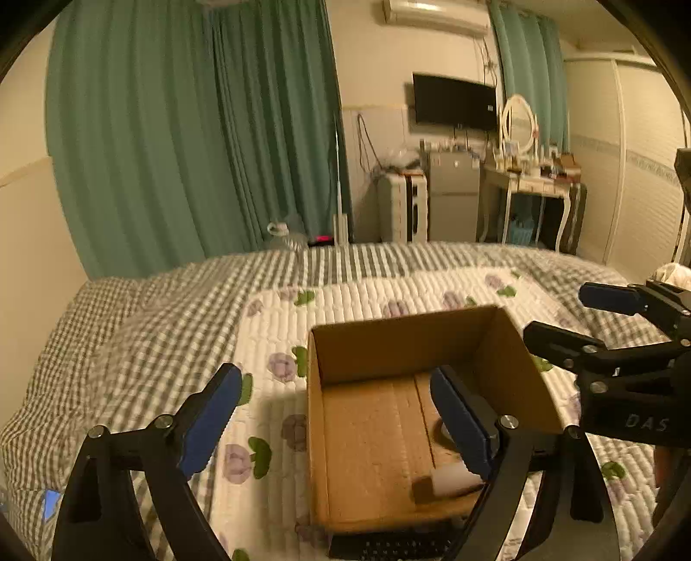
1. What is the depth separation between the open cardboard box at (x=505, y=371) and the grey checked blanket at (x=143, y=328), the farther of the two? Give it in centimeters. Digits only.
8
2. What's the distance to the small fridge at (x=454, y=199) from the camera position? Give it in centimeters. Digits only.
167
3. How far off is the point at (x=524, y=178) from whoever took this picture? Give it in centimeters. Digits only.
145
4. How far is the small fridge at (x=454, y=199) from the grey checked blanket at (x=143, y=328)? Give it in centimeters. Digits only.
191
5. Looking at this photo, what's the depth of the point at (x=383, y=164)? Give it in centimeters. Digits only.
189
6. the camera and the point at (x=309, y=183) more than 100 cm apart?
Yep.
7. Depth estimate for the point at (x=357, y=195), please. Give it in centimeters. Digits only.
206
